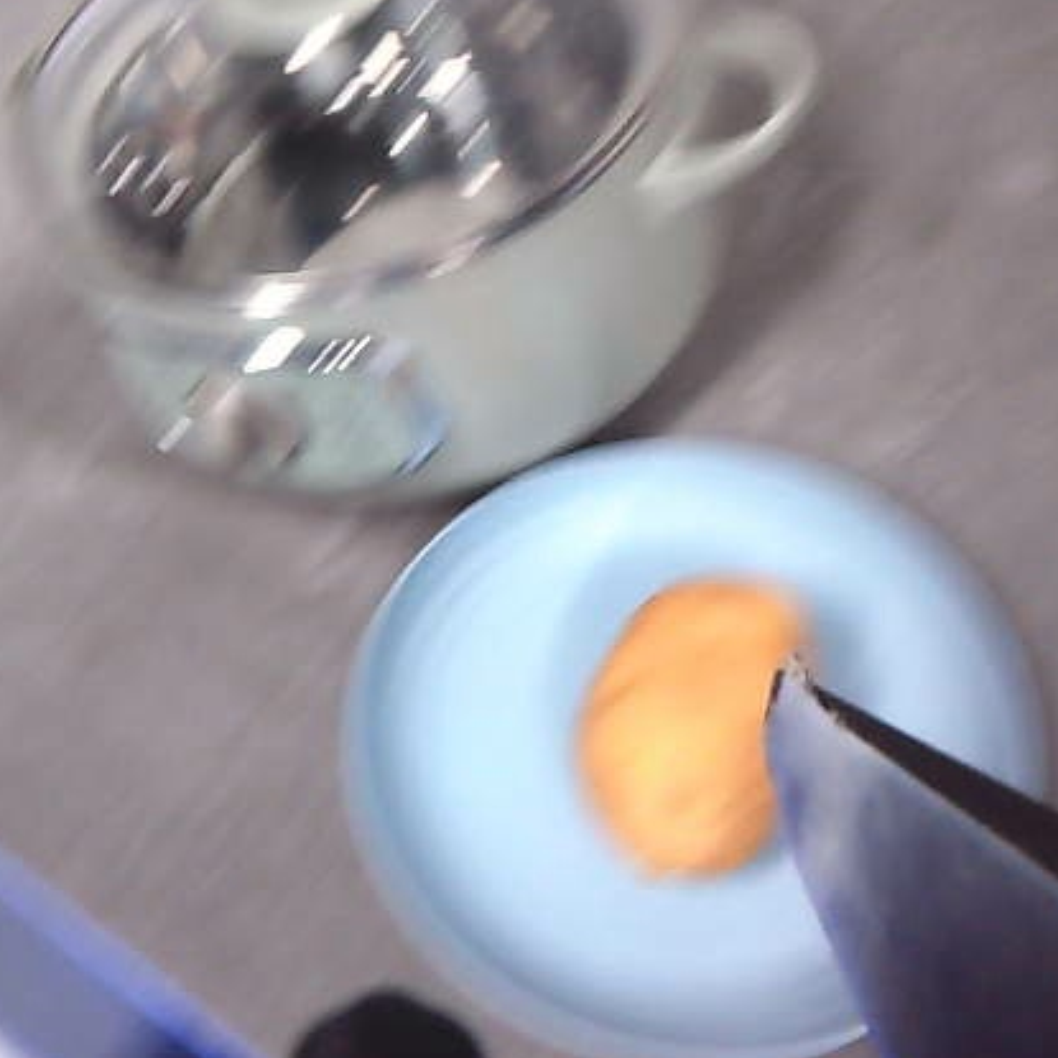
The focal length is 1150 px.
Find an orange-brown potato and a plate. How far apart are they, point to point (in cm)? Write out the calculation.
Orange-brown potato: at (669, 743), depth ≈ 31.6 cm
Plate: at (659, 977), depth ≈ 33.5 cm
Difference across the image ≈ 7.2 cm
Depth difference = 33.5 − 31.6 = 1.9 cm
Straight-line distance = √(difference across the image² + depth difference²) = √(7.2² + 1.9²) = 7.4 cm
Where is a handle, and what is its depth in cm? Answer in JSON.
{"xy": [674, 169], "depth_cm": 35.3}
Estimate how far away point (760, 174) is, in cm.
49.5
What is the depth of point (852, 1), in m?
0.54
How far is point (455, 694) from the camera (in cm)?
40.0
